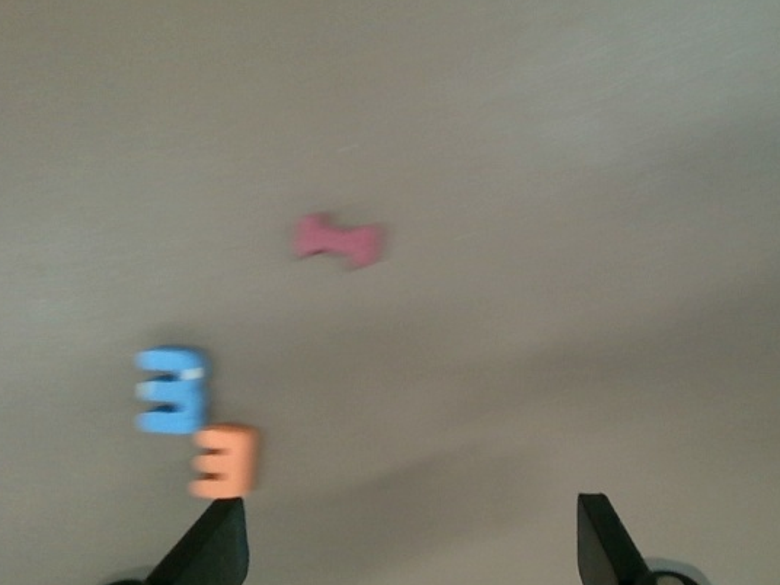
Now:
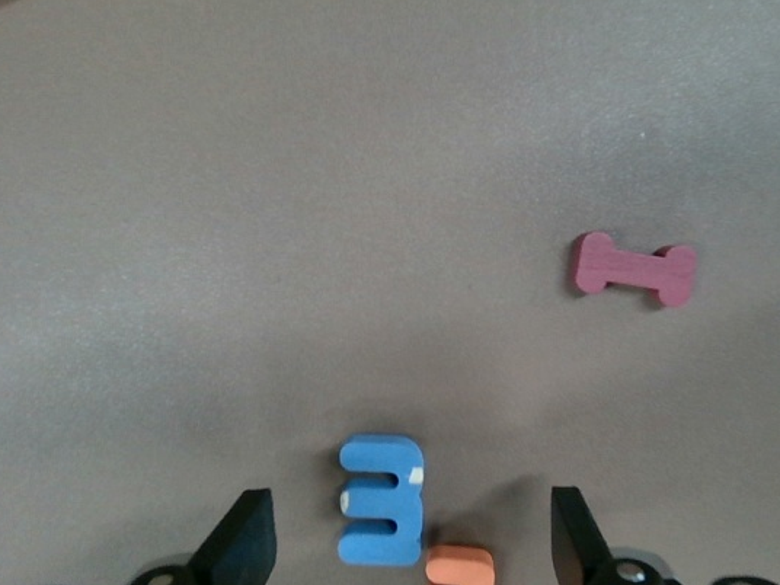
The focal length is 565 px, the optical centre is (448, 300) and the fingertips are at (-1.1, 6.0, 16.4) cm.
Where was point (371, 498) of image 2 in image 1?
[160, 388]
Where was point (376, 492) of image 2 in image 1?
[164, 384]
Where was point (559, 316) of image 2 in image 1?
[287, 271]
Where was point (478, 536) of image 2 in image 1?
[243, 418]
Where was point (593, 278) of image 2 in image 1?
[308, 246]
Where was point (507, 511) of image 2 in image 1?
[262, 401]
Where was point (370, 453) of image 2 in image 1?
[160, 358]
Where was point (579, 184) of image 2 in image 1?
[299, 181]
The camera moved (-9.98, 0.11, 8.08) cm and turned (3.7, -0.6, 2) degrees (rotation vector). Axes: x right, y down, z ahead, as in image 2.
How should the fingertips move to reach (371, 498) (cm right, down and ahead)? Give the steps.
Same point in image 1: (160, 388)
Lens distortion: small
Corrected for the turn = (160, 388) rotated by (-3.7, 0.6, -2) degrees = (168, 435)
Shift in x = 168 - 371 = -203 px
Pixels from centre = 168 - 448 = -280 px
Depth = (focal length * move right - pixels from centre * move ahead) / shift = (565 * (-9.98) - (-280) * 8.08) / (-203) = (-5638.7 - (-2262.4)) / (-203) = -3376.3 / (-203) = 16.6 cm
Right of the camera = (x - centre x) * depth / focal length = (371 - 448) * 16.6 / 565 = -2.3 cm
Down from the camera = (y - centre y) * depth / focal length = (498 - 300) * 16.6 / 565 = 5.8 cm
Offset = (right, down, depth) - fingertips = (-2.3, 5.8, 16.6) - (-1.1, 6.0, 16.4) = (-1.2, -0.2, 0.2) cm
Is that point where the fingertips would close? yes
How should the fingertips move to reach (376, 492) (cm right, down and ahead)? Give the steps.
Same point in image 1: (164, 384)
Lens distortion: small
Corrected for the turn = (164, 384) rotated by (-3.7, 0.6, -2) degrees = (172, 431)
Shift in x = 172 - 376 = -204 px
Pixels from centre = 172 - 448 = -276 px
Depth = (focal length * move right - pixels from centre * move ahead) / shift = (565 * (-9.98) - (-276) * 8.08) / (-204) = (-5638.7 - (-2230.08)) / (-204) = -3408.62 / (-204) = 16.7 cm
Right of the camera = (x - centre x) * depth / focal length = (376 - 448) * 16.7 / 565 = -2.1 cm
Down from the camera = (y - centre y) * depth / focal length = (492 - 300) * 16.7 / 565 = 5.7 cm
Offset = (right, down, depth) - fingertips = (-2.1, 5.7, 16.7) - (-1.1, 6.0, 16.4) = (-1.0, -0.3, 0.3) cm
Is that point where the fingertips would close? yes
